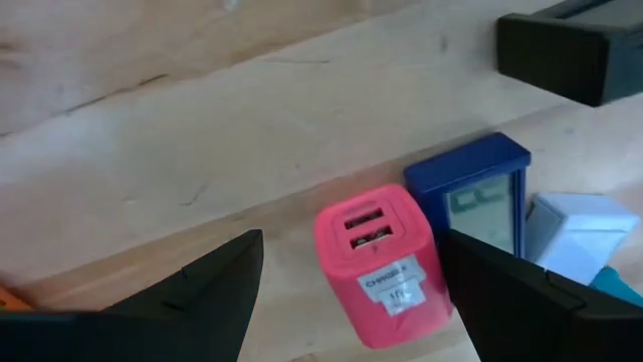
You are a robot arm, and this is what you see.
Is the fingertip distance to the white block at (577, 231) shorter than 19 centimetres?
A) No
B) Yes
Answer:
B
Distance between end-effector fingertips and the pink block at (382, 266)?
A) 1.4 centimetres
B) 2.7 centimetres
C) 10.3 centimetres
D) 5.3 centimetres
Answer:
B
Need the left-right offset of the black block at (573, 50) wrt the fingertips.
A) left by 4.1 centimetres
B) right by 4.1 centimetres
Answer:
B
